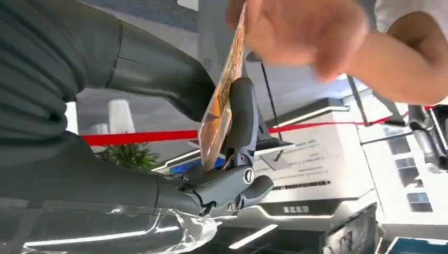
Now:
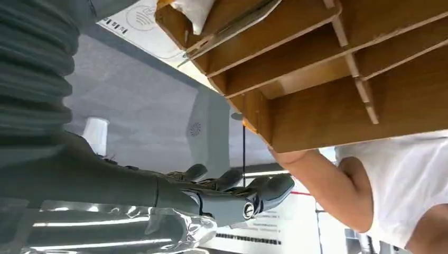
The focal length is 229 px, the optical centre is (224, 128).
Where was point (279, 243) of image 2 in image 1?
[328, 182]
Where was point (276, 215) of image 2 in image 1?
[319, 157]
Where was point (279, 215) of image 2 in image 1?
[323, 155]
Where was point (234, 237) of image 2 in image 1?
[282, 187]
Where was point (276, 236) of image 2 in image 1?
[324, 176]
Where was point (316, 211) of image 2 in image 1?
[361, 144]
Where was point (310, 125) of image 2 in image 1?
out of view
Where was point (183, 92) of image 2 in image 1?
[188, 42]
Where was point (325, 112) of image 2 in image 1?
out of view
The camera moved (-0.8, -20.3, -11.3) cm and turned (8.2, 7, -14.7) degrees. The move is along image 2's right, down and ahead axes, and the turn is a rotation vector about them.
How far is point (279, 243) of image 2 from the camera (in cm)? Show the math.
In image 1: (328, 182)
Lens distortion: small
Without the rotation = (328, 182) rotated by (-8.2, -7, 14.7) degrees = (279, 236)
Disparity in y = 236 - 243 = -7 px, too small to triangulate
Estimated depth: about 545.8 cm
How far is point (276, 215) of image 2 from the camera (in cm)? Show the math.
In image 1: (319, 157)
Lens distortion: small
Without the rotation = (319, 157) rotated by (-8.2, -7, 14.7) degrees = (276, 209)
Disparity in y = 209 - 215 = -6 px, too small to triangulate
Estimated depth: about 563.9 cm
